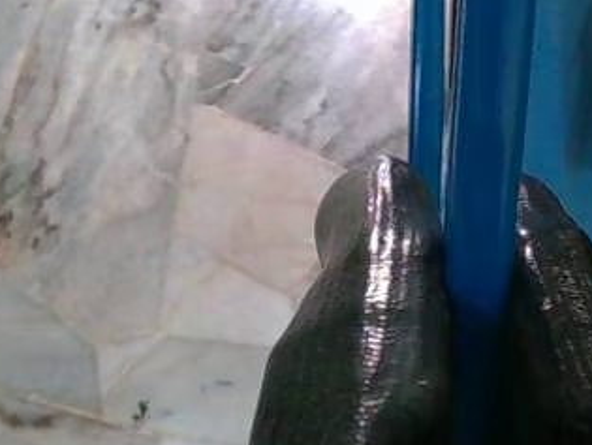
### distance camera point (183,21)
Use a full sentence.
The z-distance from the camera to point (183,21) is 52.5 inches.

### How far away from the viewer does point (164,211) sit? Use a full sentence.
Looking through the camera, point (164,211) is about 43.0 inches away.

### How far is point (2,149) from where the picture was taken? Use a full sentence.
From the lens, point (2,149) is about 47.5 inches away.

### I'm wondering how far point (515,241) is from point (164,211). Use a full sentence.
Between point (164,211) and point (515,241), the distance is 41.0 inches.

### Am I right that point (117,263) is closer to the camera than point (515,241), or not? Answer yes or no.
No

